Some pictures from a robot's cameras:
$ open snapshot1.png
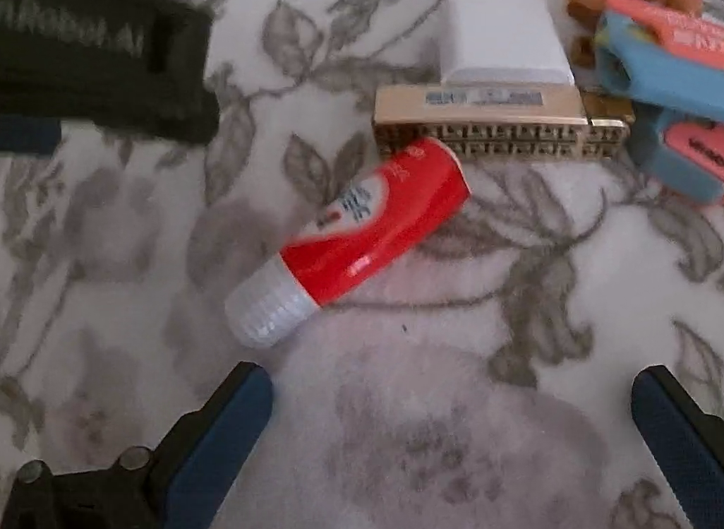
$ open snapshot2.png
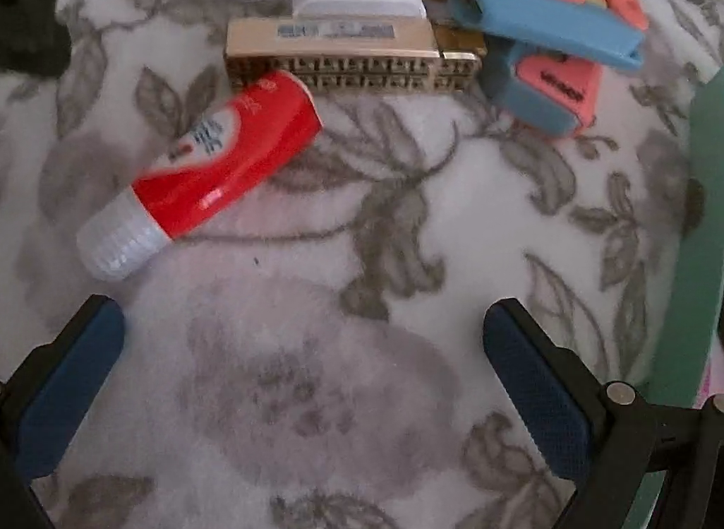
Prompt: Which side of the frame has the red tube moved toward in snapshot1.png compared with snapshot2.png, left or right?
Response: right

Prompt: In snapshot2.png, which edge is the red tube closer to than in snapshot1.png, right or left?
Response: left

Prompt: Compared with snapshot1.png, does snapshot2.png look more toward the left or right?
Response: right

